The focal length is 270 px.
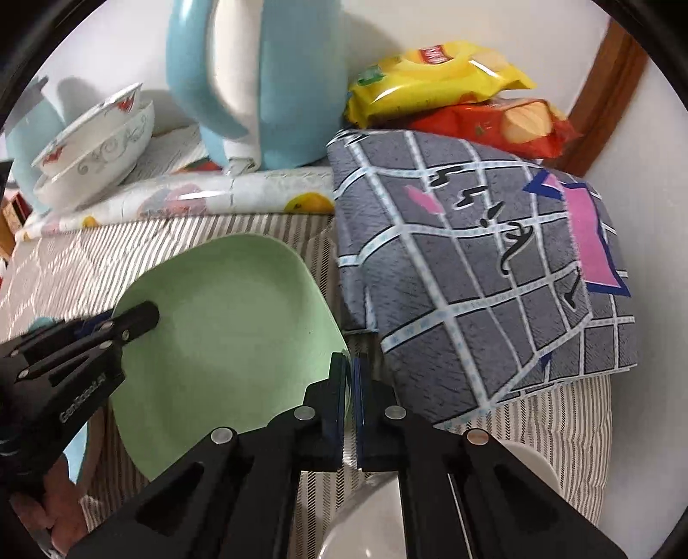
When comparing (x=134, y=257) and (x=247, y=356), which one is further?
(x=134, y=257)

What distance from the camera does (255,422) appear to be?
0.135 meters

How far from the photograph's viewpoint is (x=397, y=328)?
109mm

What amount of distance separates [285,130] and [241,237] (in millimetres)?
96

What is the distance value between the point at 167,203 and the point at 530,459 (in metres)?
0.302

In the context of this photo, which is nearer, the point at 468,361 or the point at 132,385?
the point at 468,361

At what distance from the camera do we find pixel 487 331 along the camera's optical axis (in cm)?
10.6

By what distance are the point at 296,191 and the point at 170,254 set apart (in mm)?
113

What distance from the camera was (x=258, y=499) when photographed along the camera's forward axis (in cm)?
4.3

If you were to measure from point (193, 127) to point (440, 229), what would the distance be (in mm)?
351

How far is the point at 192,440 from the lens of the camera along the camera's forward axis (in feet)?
0.407

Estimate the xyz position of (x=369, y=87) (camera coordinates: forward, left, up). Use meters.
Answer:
(0.186, -0.018, 0.184)

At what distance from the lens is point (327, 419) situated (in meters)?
0.077

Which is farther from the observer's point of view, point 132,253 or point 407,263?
point 132,253

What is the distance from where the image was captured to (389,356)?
0.112 metres

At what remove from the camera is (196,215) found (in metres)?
0.188

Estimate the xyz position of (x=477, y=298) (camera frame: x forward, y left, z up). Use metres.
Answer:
(0.118, -0.062, -0.003)

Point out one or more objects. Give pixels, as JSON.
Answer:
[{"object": "white dish", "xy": [366, 525]}]
